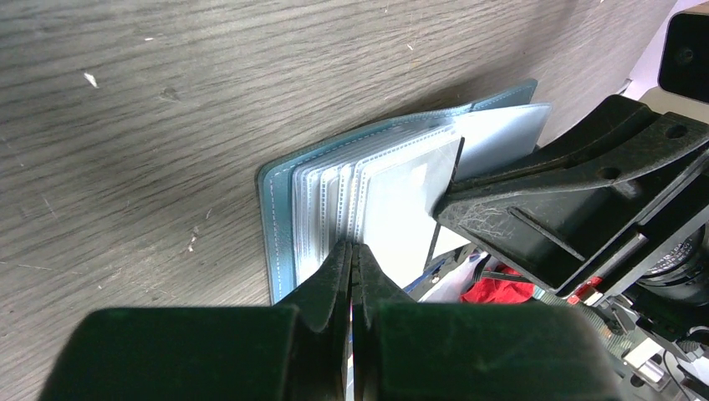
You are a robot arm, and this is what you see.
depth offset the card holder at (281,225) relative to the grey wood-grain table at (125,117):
0.056 m.
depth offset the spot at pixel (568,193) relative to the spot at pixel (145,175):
0.085 m.
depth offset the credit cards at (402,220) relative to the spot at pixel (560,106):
-0.167 m.
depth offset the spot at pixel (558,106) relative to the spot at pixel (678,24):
0.137 m.
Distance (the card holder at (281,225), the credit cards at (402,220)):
0.054 m.
